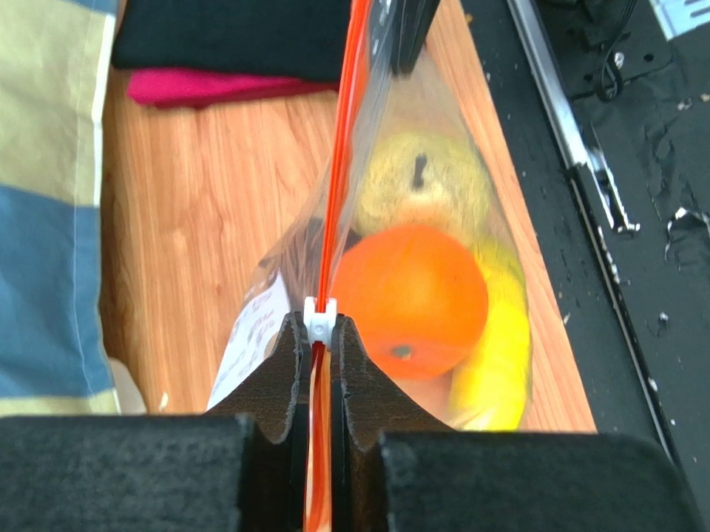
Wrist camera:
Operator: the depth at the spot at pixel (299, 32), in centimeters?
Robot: Approximately 40.0 centimeters
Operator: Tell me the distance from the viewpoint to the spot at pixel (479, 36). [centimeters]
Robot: Approximately 40.4 centimeters
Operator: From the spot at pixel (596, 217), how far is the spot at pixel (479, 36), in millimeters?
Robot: Approximately 178 millimeters
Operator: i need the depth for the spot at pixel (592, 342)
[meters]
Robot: Approximately 0.336 meters
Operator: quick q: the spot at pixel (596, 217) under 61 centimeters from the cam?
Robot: Yes
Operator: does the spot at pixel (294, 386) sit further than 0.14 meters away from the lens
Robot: No
